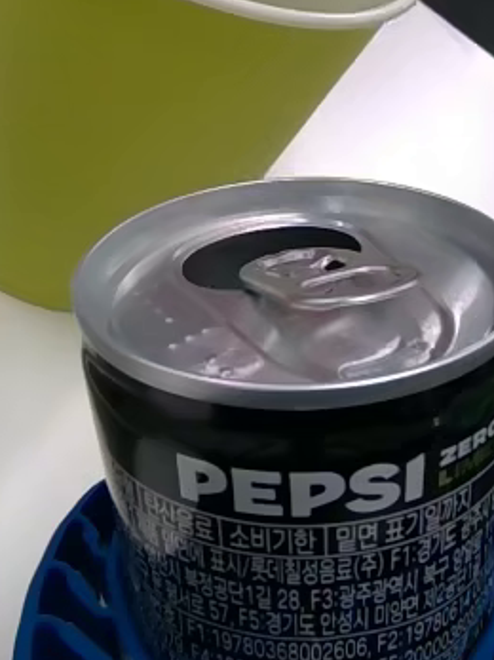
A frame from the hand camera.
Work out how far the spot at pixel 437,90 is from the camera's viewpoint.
67.0 cm.

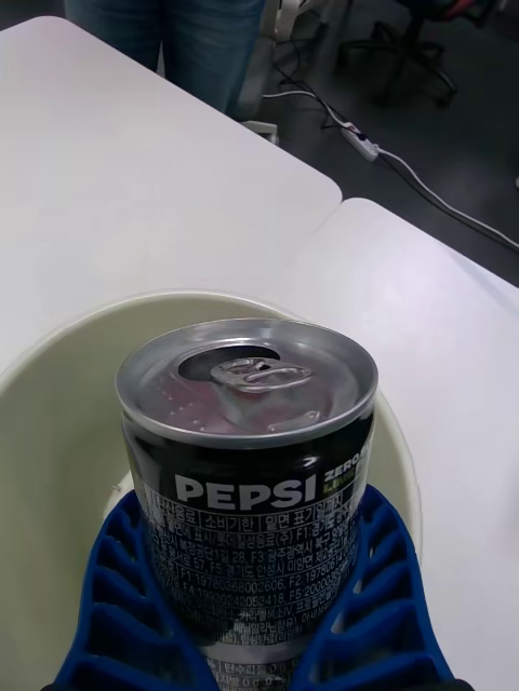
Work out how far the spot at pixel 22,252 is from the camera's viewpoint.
48.6 cm.

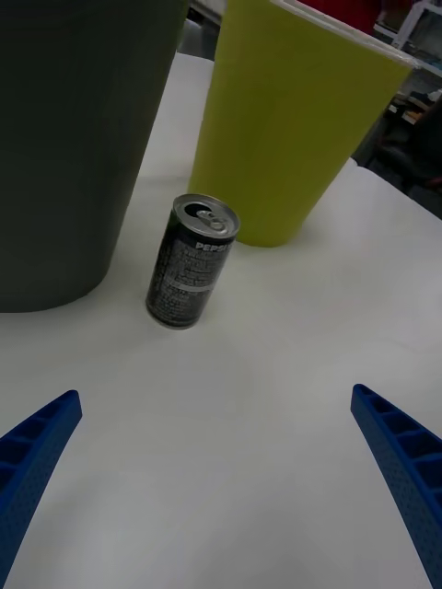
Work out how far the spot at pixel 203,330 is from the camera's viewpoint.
32.5 cm.

